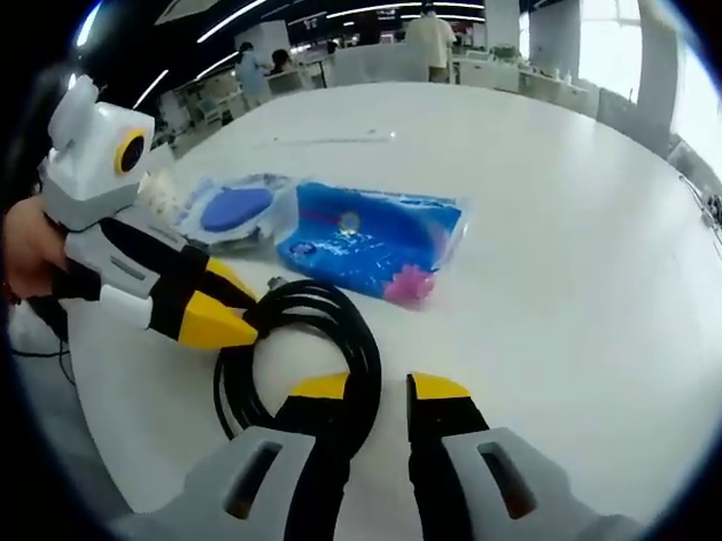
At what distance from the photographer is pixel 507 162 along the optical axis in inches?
9.68

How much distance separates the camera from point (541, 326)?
0.124m

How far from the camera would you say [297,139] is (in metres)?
0.385

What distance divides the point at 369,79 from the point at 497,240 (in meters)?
1.083

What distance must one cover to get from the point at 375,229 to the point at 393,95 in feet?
1.827

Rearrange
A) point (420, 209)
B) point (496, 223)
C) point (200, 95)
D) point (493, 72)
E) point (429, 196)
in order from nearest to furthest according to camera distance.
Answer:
point (420, 209), point (496, 223), point (429, 196), point (493, 72), point (200, 95)

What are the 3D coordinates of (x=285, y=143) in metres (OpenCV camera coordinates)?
(-0.142, -0.232, 0.387)

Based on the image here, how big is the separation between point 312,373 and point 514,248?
0.174m

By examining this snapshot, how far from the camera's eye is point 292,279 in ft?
0.600

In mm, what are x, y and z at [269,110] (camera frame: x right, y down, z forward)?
(-336, -562, 684)

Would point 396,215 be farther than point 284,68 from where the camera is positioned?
No

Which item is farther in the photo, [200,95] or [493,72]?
[200,95]

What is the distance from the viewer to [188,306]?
0.101m

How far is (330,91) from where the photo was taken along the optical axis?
28.33 inches

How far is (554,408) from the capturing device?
9.0 centimetres

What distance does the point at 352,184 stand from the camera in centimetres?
25.2

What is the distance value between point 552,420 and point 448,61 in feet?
9.784

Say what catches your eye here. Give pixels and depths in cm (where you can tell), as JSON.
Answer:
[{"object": "thin pale strip", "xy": [326, 140], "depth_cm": 35.2}, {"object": "white table", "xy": [544, 226], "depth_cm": 17.4}, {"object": "coiled black cable", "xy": [338, 312]}, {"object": "blue tissue pack", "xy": [366, 238], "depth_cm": 18.6}]
